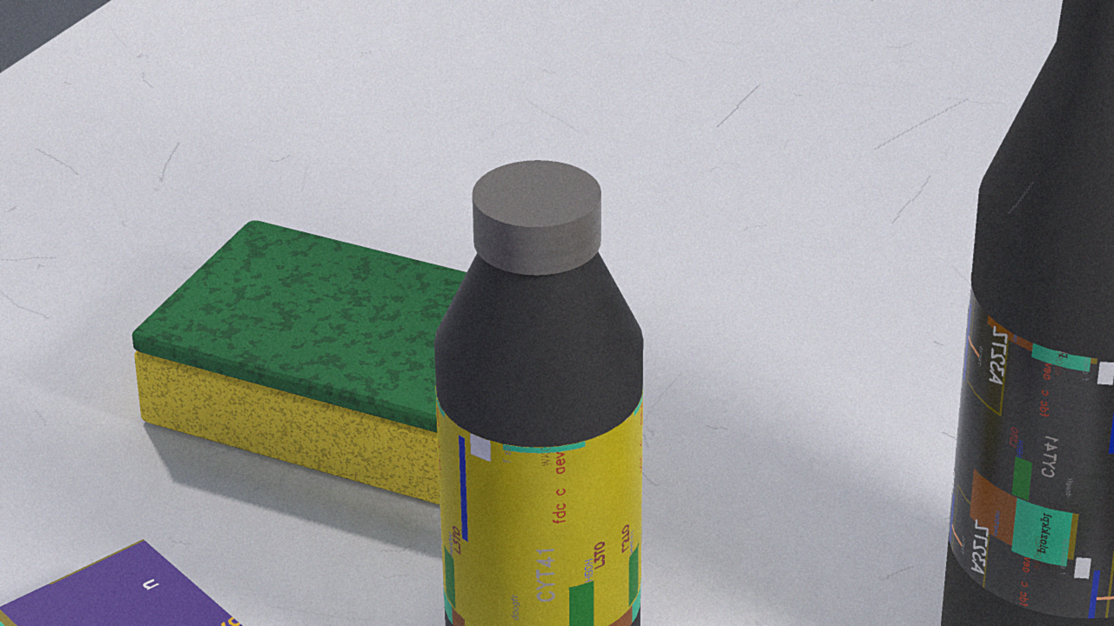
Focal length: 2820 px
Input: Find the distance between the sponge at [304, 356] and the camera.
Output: About 30.8 inches.
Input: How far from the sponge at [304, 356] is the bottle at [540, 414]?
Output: About 5.6 inches.
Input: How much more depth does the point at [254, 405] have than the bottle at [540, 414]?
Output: About 5.0 inches.
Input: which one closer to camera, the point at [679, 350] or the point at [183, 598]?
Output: The point at [183, 598].
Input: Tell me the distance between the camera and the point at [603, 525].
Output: About 26.9 inches.
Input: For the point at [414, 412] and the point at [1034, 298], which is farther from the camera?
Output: The point at [414, 412].
